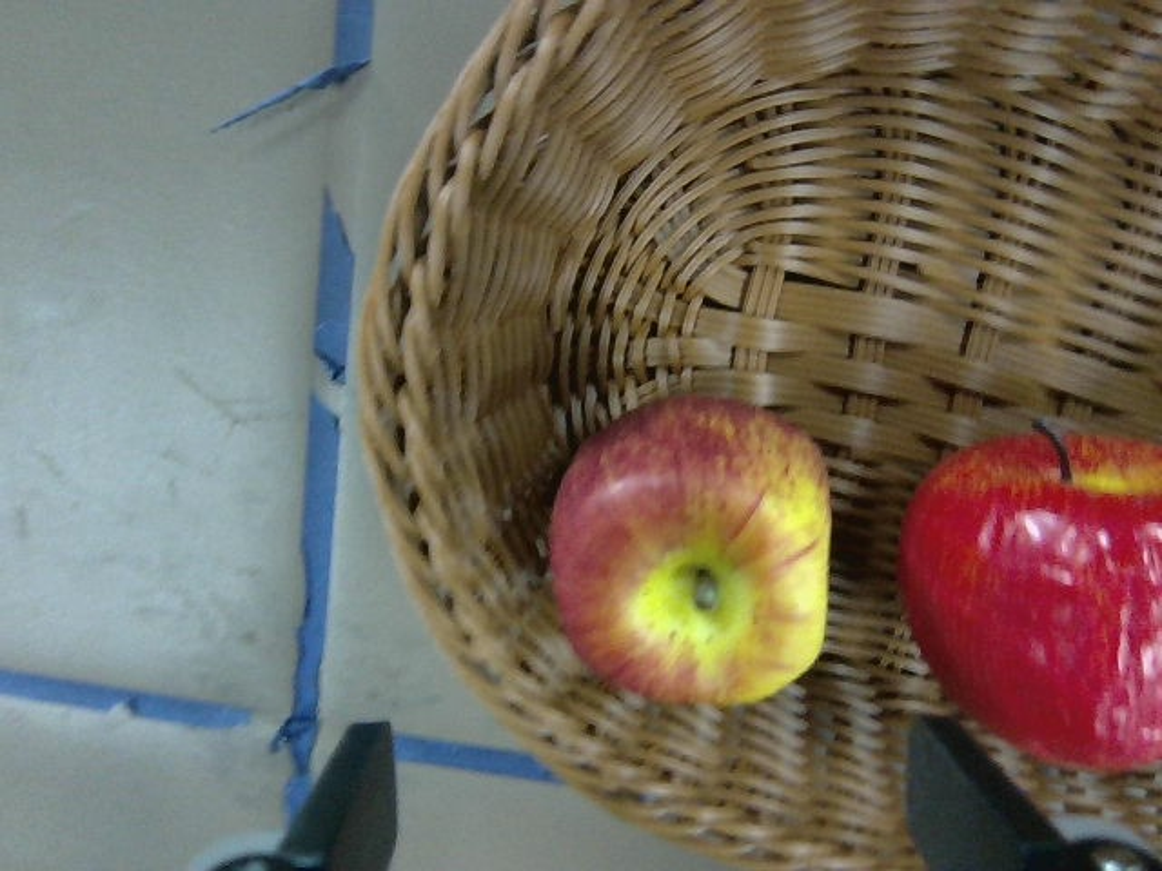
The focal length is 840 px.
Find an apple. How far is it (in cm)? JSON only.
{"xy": [692, 508], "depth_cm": 18.0}
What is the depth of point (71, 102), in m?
0.231
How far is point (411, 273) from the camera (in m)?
0.179
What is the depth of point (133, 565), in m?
0.262
